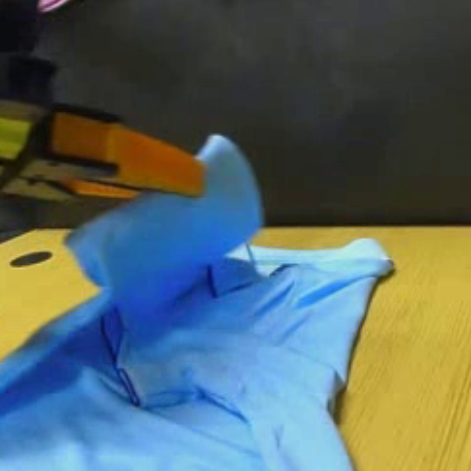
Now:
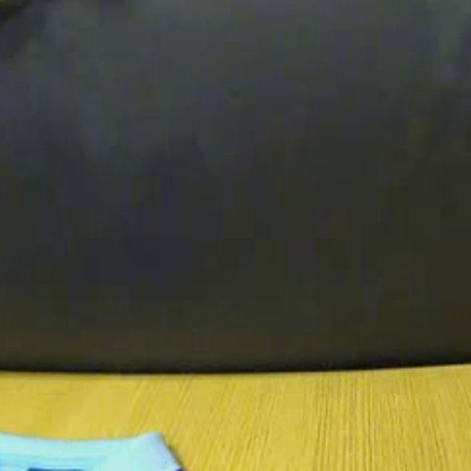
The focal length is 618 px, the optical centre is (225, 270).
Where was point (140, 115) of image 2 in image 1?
[372, 36]
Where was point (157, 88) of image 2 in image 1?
[384, 18]
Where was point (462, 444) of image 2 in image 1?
out of view
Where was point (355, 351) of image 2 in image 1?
out of view
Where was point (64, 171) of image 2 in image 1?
[320, 72]
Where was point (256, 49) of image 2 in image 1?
out of view
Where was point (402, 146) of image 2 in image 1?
out of view
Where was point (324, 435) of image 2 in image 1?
out of view
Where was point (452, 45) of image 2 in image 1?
out of view
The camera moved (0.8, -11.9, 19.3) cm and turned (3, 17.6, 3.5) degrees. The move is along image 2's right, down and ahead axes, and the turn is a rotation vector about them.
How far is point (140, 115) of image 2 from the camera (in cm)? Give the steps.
Match in image 1: (372, 36)
Lens distortion: too large to triangulate
Depth ≈ 40.0 cm
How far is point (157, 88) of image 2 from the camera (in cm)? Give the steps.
Match in image 1: (384, 18)
Lens distortion: too large to triangulate
Depth ≈ 39.2 cm
